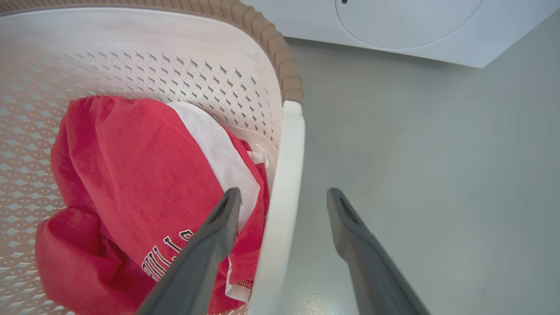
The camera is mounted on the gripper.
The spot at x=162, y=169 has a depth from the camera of 177 millimeters.
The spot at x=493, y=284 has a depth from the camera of 205 millimeters.
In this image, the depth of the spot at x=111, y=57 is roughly 177 millimeters.
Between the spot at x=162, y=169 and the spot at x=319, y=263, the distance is 178 millimeters.
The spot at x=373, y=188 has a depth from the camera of 239 millimeters.
